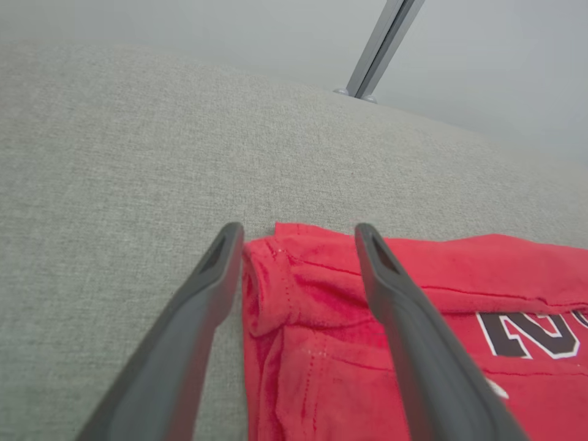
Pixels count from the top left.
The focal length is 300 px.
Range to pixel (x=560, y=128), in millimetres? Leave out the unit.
737
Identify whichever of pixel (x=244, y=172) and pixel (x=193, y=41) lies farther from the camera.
pixel (x=193, y=41)
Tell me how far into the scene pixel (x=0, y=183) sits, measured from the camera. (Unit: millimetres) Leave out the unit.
148
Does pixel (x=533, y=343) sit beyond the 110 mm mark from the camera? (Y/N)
Y.
